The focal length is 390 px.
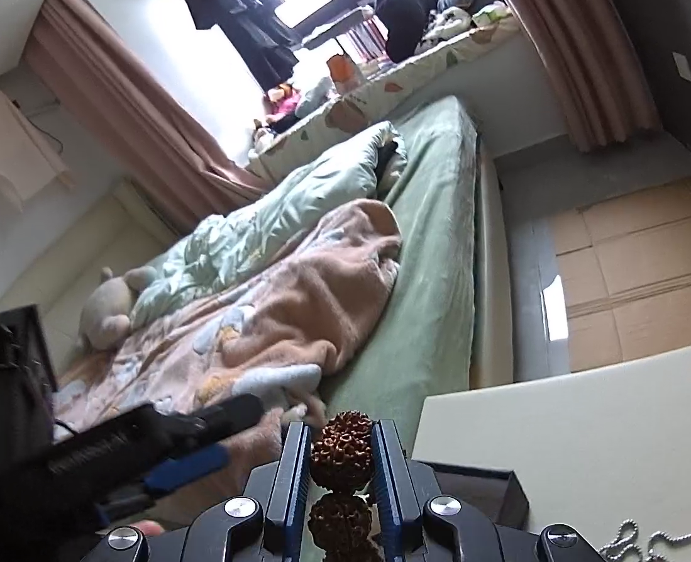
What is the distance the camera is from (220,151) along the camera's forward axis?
1938 mm

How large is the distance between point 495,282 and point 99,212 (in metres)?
2.307

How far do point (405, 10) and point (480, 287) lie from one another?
158.2cm

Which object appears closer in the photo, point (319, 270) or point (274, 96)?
point (319, 270)

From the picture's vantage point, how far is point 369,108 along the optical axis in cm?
161.4

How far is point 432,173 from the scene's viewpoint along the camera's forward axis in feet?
2.750

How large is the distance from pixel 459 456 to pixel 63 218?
242.7 cm

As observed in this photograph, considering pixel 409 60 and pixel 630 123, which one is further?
pixel 409 60

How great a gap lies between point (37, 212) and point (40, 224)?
0.268 feet

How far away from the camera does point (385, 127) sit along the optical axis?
1.076 metres

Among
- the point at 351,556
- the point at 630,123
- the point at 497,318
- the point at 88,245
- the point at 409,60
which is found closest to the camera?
the point at 351,556

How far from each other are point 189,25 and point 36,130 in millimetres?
1197

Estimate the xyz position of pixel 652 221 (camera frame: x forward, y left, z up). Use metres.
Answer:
(0.884, -0.911, 0.217)

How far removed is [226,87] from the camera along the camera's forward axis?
7.204ft

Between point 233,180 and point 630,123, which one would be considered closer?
point 630,123

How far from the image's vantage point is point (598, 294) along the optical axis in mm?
847

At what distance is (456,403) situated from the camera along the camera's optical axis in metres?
0.333

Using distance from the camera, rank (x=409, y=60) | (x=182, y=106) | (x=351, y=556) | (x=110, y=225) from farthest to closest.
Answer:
(x=110, y=225)
(x=182, y=106)
(x=409, y=60)
(x=351, y=556)

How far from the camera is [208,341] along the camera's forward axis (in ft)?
1.954

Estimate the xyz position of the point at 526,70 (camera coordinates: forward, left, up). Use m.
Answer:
(1.290, -0.726, 0.880)

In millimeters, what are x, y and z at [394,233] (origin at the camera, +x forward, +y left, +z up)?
(670, -85, 84)

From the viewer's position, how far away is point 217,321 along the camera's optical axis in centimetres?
61.9

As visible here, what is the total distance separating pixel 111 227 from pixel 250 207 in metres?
1.425
